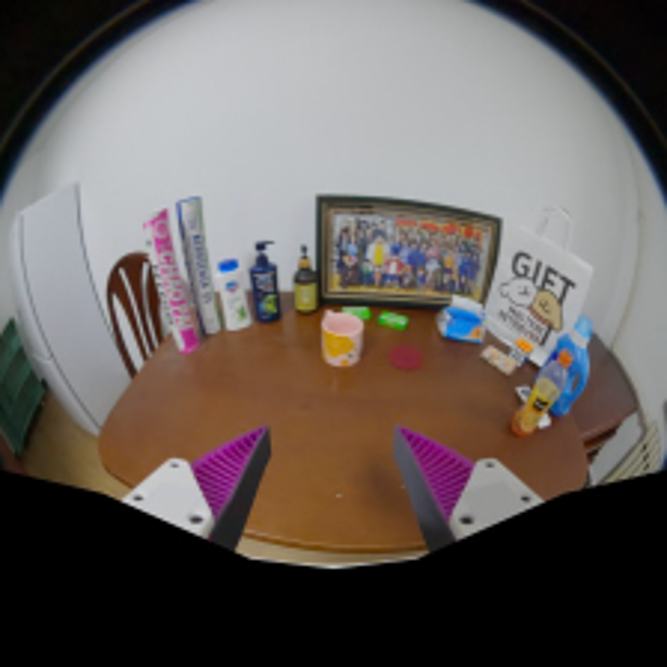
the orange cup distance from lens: 565 mm
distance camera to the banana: not in view
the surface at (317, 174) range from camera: 715 mm
